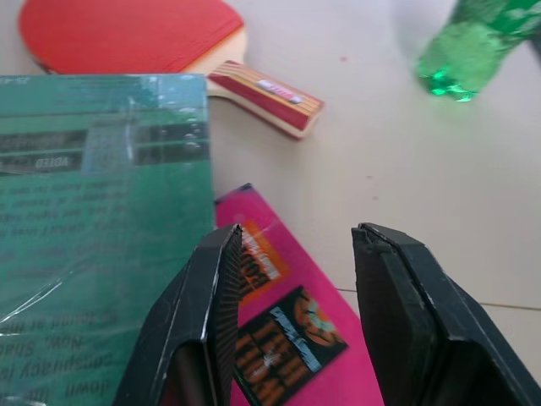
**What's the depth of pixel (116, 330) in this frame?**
About 0.095 metres.

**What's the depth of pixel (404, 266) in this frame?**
About 0.070 metres.

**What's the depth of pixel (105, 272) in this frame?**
About 0.104 metres.

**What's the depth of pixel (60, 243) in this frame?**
About 0.108 metres.

